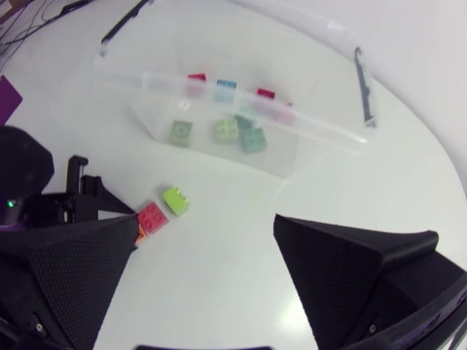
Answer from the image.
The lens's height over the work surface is 307mm.
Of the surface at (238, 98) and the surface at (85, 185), the surface at (85, 185) is lower.
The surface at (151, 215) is 20mm above the work surface.
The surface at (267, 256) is 0mm above the work surface.
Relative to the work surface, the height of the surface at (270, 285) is 0mm.
